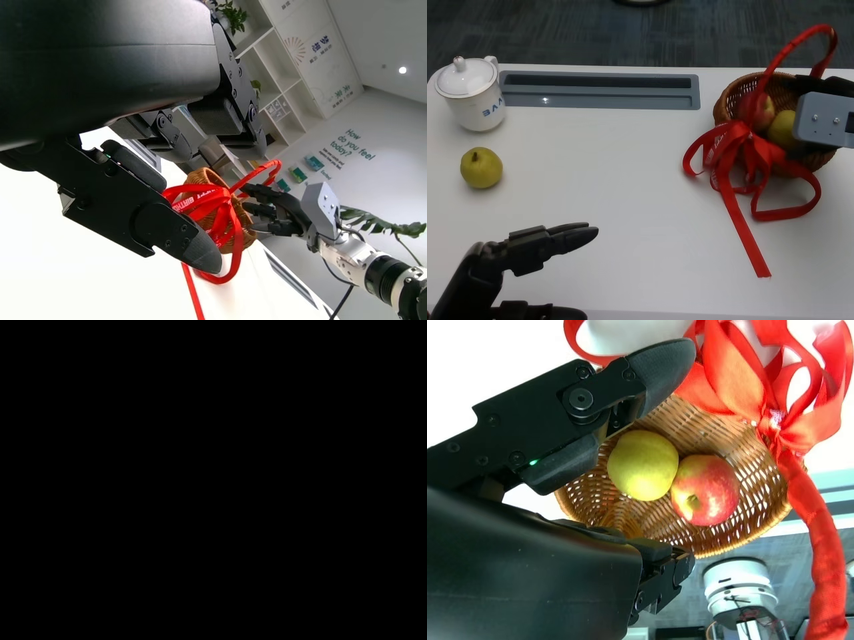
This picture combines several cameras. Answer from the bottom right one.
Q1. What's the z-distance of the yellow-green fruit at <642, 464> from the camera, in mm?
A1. 216 millimeters

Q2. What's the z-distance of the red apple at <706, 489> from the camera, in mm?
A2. 219 millimeters

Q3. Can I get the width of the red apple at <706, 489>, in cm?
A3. 5.9 centimeters

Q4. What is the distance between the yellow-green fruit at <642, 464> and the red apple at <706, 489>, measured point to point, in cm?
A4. 5.7 centimeters

